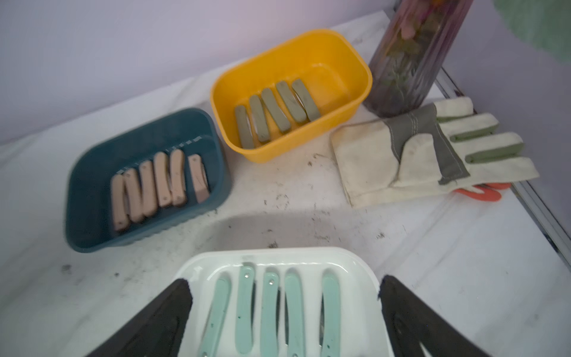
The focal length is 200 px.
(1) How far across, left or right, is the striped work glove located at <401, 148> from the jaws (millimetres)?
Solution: right 183 mm
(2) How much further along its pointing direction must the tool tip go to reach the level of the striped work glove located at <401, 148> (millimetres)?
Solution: about 233 mm
